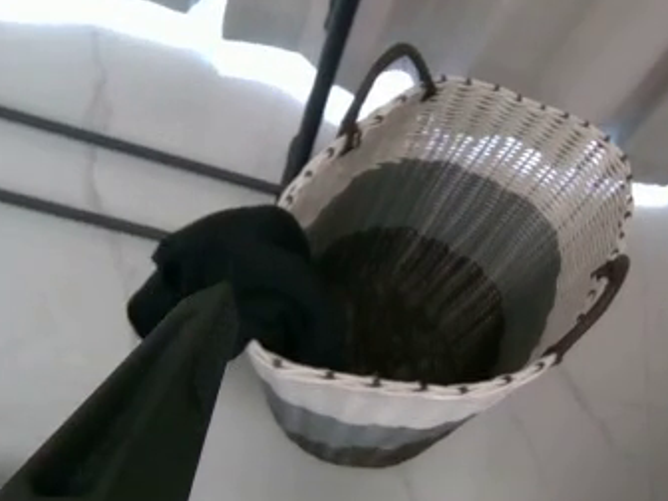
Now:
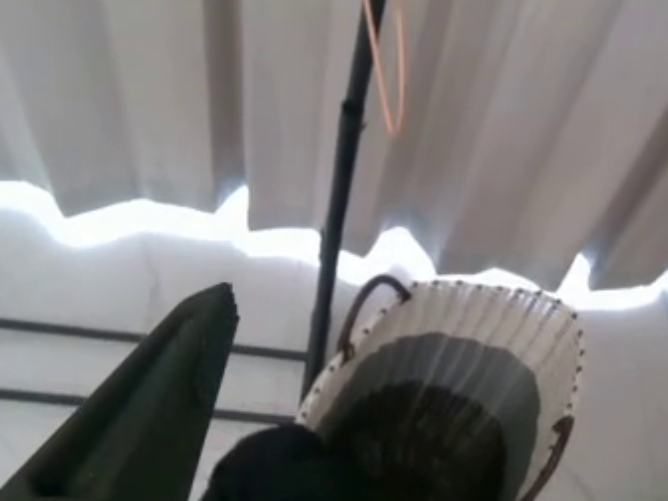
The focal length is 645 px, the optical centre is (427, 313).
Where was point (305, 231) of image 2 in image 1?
[292, 55]
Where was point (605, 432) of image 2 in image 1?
[601, 332]
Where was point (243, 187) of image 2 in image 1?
out of view
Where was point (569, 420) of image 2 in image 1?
[622, 257]
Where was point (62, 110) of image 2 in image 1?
out of view
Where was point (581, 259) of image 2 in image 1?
hidden
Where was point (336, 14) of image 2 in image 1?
out of view
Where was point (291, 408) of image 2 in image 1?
hidden
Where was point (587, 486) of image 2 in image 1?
[577, 385]
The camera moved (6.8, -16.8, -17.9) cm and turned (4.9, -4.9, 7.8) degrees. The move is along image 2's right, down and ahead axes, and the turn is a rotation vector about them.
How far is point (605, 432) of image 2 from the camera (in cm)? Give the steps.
In image 1: (601, 332)
Lens distortion: small
Corrected for the turn = (601, 332) rotated by (-4.9, 4.9, -7.8) degrees = (667, 360)
Shift in y = 360 − 432 = -72 px
Pixels from centre = 360 − 313 = 47 px
Depth = (focal length × move down − pixels from centre × move ahead) / shift = (645 × (-16.8) − 47 × (-17.9)) / (-72) = (-10836 − (-841.3)) / (-72) = -9994.7 / (-72) = 138.8 cm
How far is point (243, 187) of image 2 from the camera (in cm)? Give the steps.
In image 1: out of view, so can't triangulate
Estimated depth ≈ 136.1 cm
